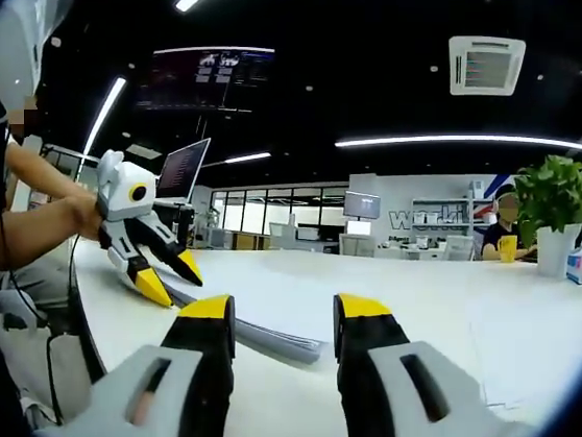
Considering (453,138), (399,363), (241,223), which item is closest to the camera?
(399,363)

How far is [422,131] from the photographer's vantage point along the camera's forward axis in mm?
2995

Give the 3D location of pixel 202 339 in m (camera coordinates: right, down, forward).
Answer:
(-0.032, 0.046, 0.068)

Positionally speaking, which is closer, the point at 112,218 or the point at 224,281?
the point at 112,218

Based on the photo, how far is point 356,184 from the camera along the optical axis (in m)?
5.411

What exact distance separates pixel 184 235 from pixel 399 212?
509.2 centimetres

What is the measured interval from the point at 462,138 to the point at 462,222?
221.9 cm

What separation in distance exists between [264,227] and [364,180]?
284.7 cm

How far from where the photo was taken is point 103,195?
0.191 metres

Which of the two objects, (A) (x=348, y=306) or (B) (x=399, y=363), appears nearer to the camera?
(B) (x=399, y=363)

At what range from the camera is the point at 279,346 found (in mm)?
146

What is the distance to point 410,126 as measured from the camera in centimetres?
297.5

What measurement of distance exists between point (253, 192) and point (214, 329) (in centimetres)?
578.9

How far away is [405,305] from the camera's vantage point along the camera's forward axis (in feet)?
0.926

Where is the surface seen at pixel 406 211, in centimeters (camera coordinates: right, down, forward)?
(276.8, -13.4, 476.5)

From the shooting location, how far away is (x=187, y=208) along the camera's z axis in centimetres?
63.2

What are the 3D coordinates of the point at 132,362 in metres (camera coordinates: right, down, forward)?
(-0.049, 0.047, 0.044)

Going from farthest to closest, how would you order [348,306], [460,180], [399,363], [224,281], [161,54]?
[460,180] > [161,54] > [224,281] > [348,306] > [399,363]

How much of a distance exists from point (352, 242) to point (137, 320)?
2.873 m

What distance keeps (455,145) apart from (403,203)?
1919 millimetres

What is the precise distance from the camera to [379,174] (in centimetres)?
517.3

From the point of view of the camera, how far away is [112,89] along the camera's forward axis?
78.80 inches

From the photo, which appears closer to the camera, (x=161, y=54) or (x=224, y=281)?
(x=224, y=281)
